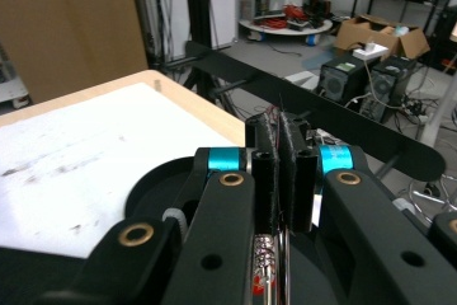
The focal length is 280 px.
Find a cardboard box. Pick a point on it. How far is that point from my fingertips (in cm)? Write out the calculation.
Where the fingertips would meet: at (272, 168), depth ≈ 11.2 cm
Cardboard box: at (366, 28), depth ≈ 220.6 cm
Ahead = object depth - fingertip depth = 220.6 - 11.2 = 209.4 cm
Right of the fingertips ≈ 91.7 cm
Down from the fingertips ≈ -100.0 cm
Distance = √(ahead² + right² + down²) = √(209.4² + 91.7² + (-100.0)²) = 249.5 cm
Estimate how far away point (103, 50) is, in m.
1.707
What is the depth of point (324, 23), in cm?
284.7
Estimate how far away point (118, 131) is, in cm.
48.1
